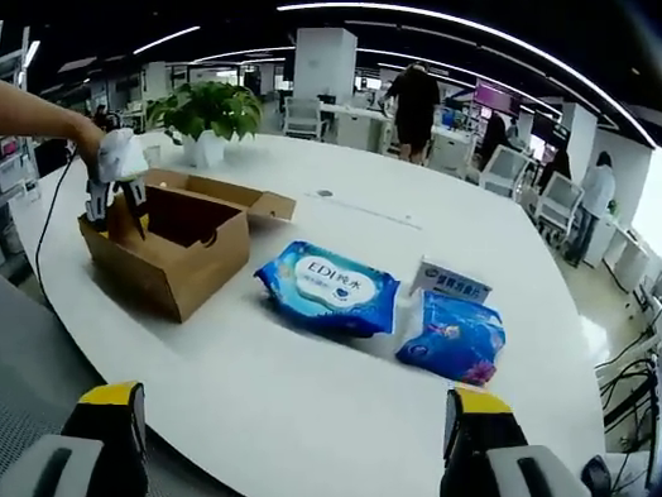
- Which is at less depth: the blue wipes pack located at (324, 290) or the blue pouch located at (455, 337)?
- the blue pouch
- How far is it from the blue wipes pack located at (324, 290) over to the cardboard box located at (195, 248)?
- 16.4 centimetres
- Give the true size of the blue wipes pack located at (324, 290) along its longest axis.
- 17.2 centimetres
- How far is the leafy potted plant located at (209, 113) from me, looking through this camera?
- 68.8 centimetres
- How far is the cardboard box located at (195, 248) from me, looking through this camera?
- 29.8 centimetres
